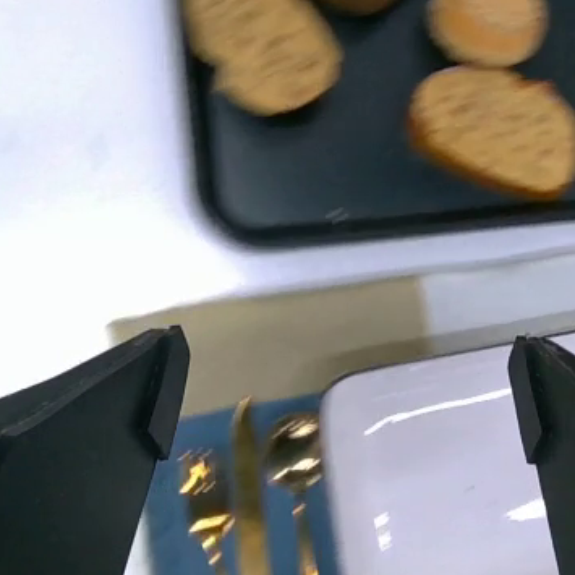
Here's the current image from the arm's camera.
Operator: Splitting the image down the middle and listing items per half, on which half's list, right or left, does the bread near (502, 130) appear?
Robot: Right
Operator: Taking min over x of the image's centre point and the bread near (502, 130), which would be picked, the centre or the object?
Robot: The centre
